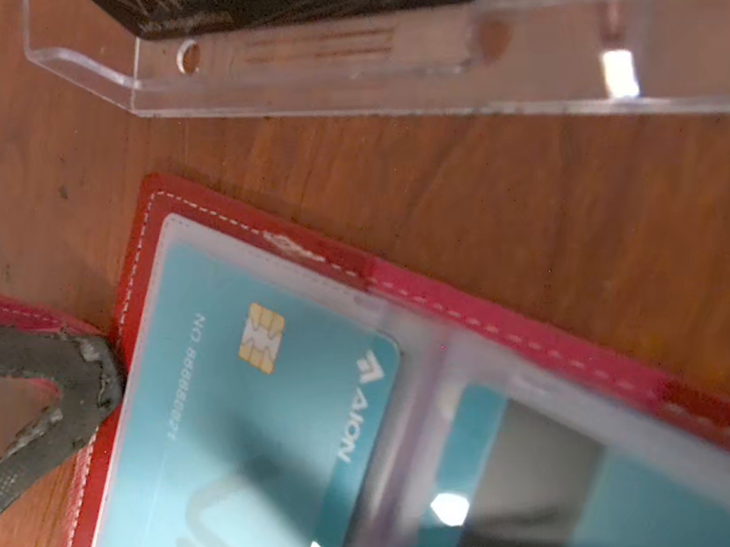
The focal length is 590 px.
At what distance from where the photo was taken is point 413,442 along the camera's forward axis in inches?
3.90

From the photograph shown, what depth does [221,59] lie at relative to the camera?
0.389 feet

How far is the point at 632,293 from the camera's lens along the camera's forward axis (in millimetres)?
93

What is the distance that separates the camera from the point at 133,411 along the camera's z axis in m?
0.124

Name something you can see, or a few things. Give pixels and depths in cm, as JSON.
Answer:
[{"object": "red card holder", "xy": [580, 357], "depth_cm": 9.4}, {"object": "chip", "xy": [262, 340], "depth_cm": 11.0}]

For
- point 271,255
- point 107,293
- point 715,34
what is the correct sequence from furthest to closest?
point 107,293 → point 271,255 → point 715,34

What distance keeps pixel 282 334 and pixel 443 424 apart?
3.1 centimetres

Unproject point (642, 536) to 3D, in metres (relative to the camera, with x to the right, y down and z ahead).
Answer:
(0.033, 0.031, 0.088)

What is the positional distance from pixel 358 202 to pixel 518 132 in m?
0.028

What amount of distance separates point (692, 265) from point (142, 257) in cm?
9.8

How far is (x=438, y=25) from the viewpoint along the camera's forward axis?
0.101 metres

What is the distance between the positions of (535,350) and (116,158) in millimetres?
100

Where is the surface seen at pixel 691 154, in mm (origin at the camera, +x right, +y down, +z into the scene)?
(40, -15, 90)

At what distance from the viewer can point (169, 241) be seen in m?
0.121

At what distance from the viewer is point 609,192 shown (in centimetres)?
9.3

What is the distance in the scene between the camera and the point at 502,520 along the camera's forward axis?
3.70 inches

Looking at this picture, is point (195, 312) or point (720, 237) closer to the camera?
point (720, 237)
